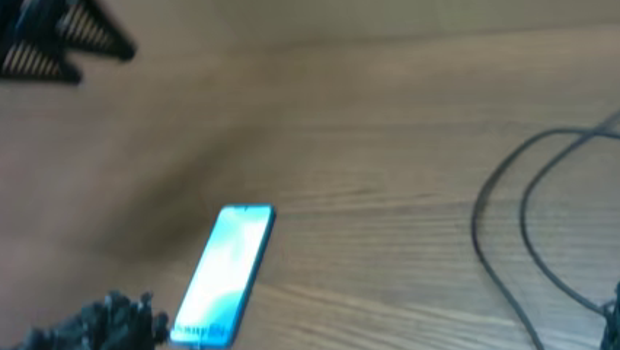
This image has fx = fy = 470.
Input: How long is the phone @ (211, 311), measured along its longest visible side? Round it.
Output: roughly 16 cm
